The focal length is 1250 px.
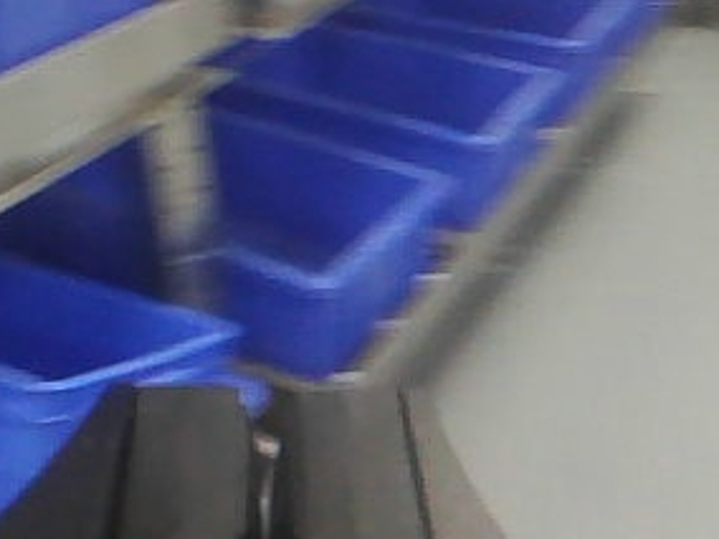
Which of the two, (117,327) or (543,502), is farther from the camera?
(543,502)

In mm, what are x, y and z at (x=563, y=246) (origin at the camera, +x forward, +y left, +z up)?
(2334, -369, 44)

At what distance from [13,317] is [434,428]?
4.251 feet

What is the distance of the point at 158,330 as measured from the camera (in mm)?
1294

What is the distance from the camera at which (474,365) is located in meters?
1.977

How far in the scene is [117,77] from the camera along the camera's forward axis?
42.89 inches

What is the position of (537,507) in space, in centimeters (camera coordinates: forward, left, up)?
(165.6, -22.4, -30.1)

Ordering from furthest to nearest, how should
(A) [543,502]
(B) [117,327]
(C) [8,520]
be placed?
(A) [543,502] → (B) [117,327] → (C) [8,520]

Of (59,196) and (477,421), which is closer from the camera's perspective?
(59,196)

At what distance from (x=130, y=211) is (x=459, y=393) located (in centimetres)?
70.2

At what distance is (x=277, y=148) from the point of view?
181.7cm

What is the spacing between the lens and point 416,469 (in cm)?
10.6

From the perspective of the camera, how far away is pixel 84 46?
3.388 feet

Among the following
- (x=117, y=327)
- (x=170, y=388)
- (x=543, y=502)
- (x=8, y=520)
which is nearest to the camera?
(x=8, y=520)

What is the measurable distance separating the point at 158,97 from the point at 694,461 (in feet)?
3.076

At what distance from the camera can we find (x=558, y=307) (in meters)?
2.131

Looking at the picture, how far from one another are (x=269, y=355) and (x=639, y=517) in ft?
1.635

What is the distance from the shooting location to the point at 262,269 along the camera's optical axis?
1.469 metres

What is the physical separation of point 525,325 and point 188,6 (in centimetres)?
108.1

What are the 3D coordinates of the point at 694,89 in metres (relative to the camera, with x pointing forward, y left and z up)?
(3.054, -0.791, 0.431)

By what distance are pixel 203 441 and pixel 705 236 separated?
2.313 meters

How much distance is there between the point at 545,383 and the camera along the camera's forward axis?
6.289ft
